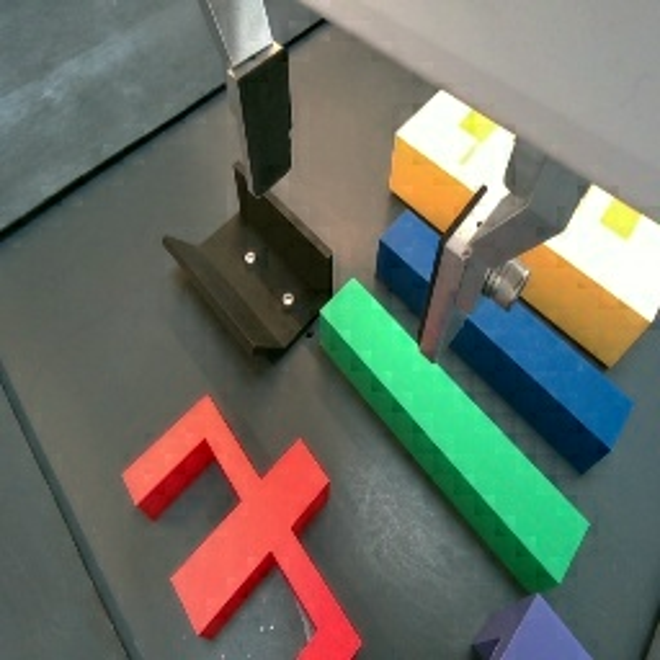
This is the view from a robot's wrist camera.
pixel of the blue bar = (x=516, y=349)
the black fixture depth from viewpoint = 36 cm.
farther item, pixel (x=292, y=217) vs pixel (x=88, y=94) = Pixel (x=88, y=94).
